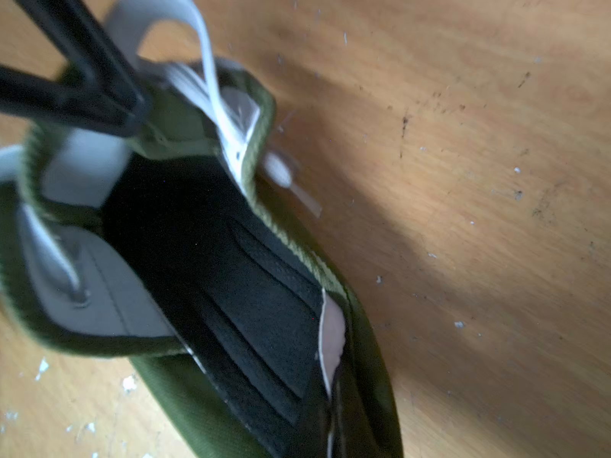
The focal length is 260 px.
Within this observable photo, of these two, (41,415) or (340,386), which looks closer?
(340,386)

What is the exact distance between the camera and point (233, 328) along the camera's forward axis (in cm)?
14.4

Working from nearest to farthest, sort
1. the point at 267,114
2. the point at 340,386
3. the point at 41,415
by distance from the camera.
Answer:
the point at 340,386, the point at 267,114, the point at 41,415

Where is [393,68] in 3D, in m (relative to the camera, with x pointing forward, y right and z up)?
(0.170, 0.060, 0.102)

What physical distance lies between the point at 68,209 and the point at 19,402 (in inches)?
6.70

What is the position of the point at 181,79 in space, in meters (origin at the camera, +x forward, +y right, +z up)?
(0.093, -0.043, 0.049)

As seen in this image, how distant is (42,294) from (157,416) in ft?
0.35

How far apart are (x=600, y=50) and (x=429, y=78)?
0.10 meters

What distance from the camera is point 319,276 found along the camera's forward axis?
0.385ft

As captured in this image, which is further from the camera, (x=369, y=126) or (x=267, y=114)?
(x=369, y=126)

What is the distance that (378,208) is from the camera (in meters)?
0.15

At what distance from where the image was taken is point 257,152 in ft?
0.32

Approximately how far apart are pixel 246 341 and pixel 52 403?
0.473ft

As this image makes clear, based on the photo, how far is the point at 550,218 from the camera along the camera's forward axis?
0.430 ft

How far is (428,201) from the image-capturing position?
14.7cm

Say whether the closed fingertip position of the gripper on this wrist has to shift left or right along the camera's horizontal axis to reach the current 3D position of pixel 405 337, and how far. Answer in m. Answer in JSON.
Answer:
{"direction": "right", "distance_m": 0.048}

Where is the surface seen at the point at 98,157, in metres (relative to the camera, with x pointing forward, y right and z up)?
(0.099, -0.076, 0.025)

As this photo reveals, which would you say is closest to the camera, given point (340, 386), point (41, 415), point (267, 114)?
point (340, 386)

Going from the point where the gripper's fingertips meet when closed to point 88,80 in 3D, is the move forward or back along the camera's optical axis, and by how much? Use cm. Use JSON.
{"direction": "back", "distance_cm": 2.0}

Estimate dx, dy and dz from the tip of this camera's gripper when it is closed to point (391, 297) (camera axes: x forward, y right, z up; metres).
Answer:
(0.046, 0.042, 0.014)

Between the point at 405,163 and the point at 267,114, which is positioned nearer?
the point at 267,114

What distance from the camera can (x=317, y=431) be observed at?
0.07 metres

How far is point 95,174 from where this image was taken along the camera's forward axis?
0.10 meters

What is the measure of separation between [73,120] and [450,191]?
166 mm

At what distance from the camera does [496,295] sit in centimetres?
13.0

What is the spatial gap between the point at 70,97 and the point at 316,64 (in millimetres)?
152

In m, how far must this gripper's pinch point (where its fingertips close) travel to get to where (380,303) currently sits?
0.06
